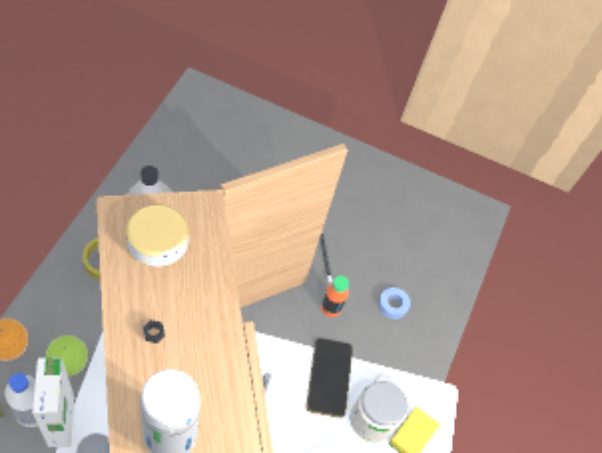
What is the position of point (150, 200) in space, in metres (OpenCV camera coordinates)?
(-0.219, -0.037, 1.080)

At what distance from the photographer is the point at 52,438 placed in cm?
122.1

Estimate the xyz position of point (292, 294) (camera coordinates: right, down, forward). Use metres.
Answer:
(-0.019, 0.139, 1.515)

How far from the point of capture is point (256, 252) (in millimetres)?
1316

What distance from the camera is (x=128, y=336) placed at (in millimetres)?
954

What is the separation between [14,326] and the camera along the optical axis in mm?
1311

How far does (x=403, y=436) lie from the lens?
1.348m

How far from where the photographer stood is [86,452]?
120.7cm

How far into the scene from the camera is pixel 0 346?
1.288 m

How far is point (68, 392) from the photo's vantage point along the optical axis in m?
1.247

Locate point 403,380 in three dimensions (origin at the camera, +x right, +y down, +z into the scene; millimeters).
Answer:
(200, 300, 1445)

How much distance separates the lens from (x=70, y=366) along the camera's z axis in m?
1.297

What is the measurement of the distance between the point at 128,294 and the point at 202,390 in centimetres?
17.0
